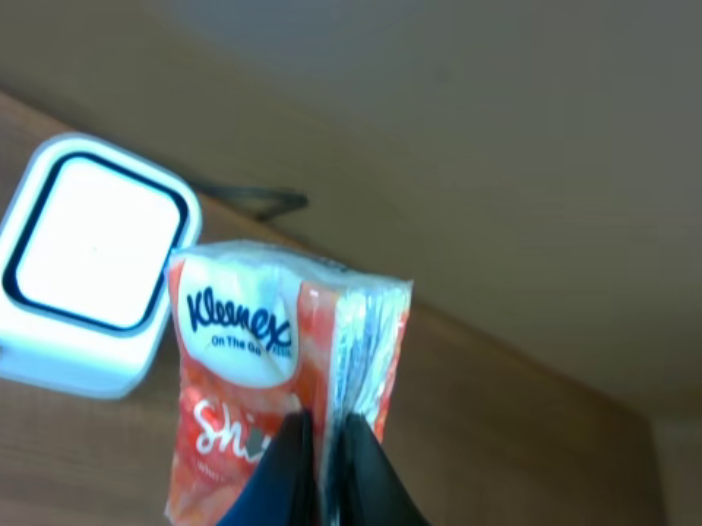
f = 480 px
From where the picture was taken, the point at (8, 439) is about 9.7 inches away.
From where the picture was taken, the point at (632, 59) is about 9.4 inches away.
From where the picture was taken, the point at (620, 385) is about 24.5 inches away.
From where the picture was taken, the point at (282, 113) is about 11.7 inches away.
